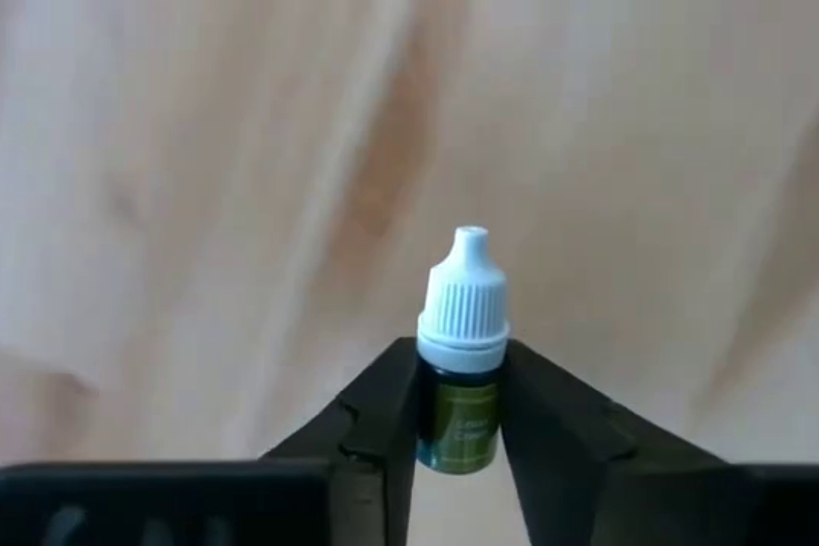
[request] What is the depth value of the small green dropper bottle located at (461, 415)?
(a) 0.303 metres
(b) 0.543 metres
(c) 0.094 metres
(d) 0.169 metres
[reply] c
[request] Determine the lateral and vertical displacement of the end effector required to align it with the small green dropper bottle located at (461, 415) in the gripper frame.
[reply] 0.002 metres to the left; 0.001 metres down.
